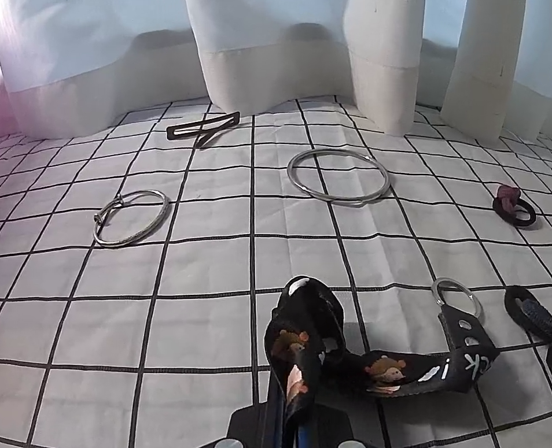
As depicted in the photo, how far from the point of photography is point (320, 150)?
10.88 inches

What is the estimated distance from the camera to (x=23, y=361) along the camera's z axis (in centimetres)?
12.7

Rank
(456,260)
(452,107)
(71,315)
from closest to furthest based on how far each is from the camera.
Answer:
1. (71,315)
2. (456,260)
3. (452,107)

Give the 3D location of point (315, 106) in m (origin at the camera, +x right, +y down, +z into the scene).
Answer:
(0.041, -0.127, 0.366)

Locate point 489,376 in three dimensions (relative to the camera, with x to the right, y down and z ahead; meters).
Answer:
(0.096, 0.064, 0.127)

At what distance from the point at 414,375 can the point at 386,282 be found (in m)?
0.064

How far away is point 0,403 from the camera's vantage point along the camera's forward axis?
108mm

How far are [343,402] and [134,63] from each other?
390 mm

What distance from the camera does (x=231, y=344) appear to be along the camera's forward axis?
14.0cm

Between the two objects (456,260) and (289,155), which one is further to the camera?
(289,155)

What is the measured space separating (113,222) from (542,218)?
319 millimetres

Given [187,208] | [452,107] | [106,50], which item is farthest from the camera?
[452,107]

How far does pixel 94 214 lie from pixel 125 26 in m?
0.246

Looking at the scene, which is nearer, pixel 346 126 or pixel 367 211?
pixel 367 211

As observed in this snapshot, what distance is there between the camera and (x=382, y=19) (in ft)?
0.859

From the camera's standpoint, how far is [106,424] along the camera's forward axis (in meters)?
0.109

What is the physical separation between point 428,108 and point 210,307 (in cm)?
38.8

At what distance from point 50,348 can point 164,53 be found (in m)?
0.338

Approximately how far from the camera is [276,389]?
95mm

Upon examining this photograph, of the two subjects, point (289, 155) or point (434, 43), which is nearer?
point (289, 155)

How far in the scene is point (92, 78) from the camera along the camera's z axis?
11.93 inches

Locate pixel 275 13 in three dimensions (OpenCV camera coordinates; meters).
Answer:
(-0.002, -0.228, 0.333)

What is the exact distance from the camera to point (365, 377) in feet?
0.372
